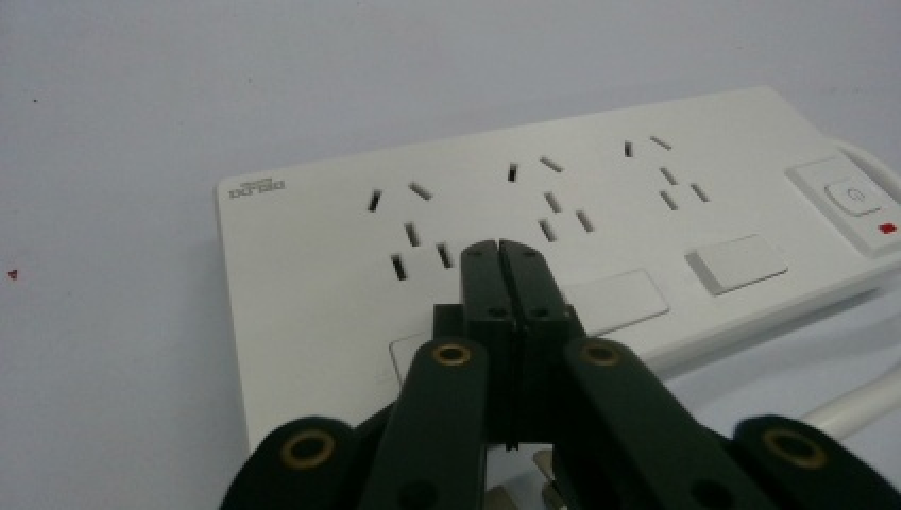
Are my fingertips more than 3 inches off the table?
No.
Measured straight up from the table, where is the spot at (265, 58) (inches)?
0.0 inches.
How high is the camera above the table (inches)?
5.1 inches.
